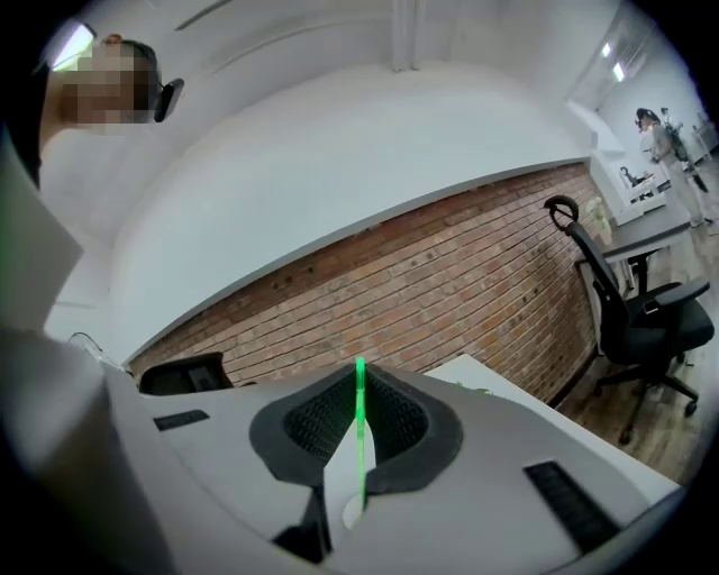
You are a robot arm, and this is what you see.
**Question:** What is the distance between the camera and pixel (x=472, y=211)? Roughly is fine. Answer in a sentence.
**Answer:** Relative to the camera, pixel (x=472, y=211) sits at a depth of 785 mm.

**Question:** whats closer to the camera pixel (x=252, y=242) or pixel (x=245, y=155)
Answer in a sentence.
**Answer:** Of pixel (x=245, y=155) and pixel (x=252, y=242), the one nearer the lens is pixel (x=252, y=242).

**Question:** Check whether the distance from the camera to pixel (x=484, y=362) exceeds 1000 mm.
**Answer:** nope

